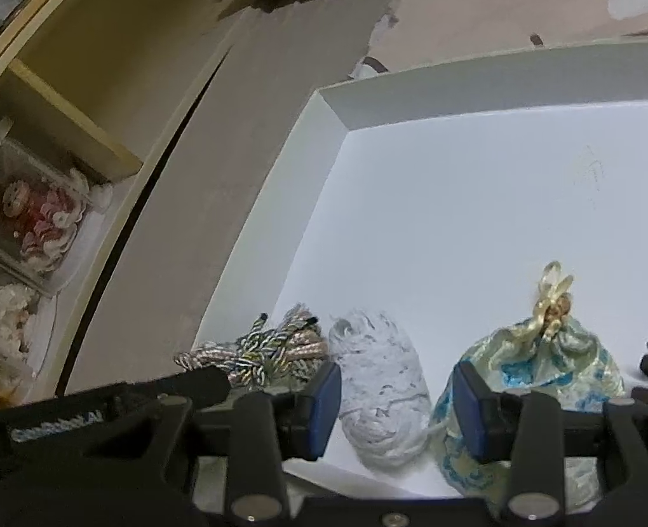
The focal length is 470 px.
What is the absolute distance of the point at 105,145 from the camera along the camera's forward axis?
580 mm

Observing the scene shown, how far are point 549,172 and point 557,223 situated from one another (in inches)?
1.51

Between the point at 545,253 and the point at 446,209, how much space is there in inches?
3.02

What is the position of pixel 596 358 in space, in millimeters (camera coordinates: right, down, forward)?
(110, 40, 168)

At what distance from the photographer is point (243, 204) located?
475 mm

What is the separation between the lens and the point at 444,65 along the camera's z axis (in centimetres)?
30.0

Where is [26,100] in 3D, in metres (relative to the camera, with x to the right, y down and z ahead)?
(-0.409, -0.211, 0.521)

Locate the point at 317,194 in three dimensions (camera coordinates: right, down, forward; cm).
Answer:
(-0.6, -5.5, 37.7)

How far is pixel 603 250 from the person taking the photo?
0.719 feet

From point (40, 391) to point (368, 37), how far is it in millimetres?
609

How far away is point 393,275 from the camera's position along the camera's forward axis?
29.7cm

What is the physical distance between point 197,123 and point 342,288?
0.44 metres

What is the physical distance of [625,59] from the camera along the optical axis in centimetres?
22.7

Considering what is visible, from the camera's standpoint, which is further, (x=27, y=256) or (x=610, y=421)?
(x=27, y=256)

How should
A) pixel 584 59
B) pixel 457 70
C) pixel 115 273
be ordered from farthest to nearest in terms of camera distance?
pixel 115 273
pixel 457 70
pixel 584 59

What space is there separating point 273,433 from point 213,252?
398 millimetres

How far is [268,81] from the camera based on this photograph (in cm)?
58.7

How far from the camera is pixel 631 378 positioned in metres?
0.18

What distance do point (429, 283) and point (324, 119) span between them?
178mm

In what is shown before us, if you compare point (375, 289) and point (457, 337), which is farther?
point (375, 289)

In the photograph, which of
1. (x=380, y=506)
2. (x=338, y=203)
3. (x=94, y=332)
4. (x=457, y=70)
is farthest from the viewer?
(x=94, y=332)

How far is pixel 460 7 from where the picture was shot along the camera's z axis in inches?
15.69

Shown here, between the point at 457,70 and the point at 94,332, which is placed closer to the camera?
the point at 457,70
